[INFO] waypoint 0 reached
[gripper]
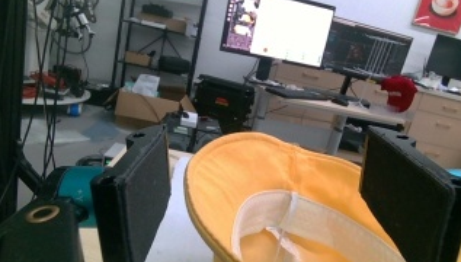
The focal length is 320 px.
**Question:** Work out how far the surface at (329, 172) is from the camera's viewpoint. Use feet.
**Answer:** I'd say 0.9ft.

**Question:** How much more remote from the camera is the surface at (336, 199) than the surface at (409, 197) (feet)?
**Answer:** 0.6ft behind.

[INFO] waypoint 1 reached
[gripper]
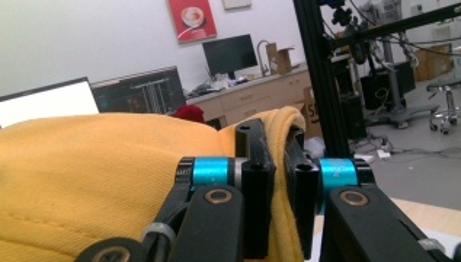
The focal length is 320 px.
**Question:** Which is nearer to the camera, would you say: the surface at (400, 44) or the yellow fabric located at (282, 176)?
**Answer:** I'd say the yellow fabric located at (282, 176).

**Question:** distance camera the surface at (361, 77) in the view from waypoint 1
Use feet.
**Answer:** That's 12.1ft.

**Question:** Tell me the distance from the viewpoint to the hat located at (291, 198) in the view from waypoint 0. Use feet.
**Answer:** It's about 0.8ft away.

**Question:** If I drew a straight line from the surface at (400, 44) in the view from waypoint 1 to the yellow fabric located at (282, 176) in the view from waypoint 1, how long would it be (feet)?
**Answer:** It's about 13.9ft.

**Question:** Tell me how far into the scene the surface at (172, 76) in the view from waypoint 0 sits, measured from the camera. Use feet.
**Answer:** Close to 10.1ft.

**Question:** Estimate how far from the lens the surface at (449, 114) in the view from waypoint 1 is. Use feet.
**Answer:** It's 9.1ft away.

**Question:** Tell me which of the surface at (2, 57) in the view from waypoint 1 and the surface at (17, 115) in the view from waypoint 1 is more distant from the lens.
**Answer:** The surface at (2, 57) in the view from waypoint 1 lies farther out.

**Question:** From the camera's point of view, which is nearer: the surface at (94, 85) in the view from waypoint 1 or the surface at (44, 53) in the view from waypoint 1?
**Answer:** The closer one is the surface at (94, 85) in the view from waypoint 1.

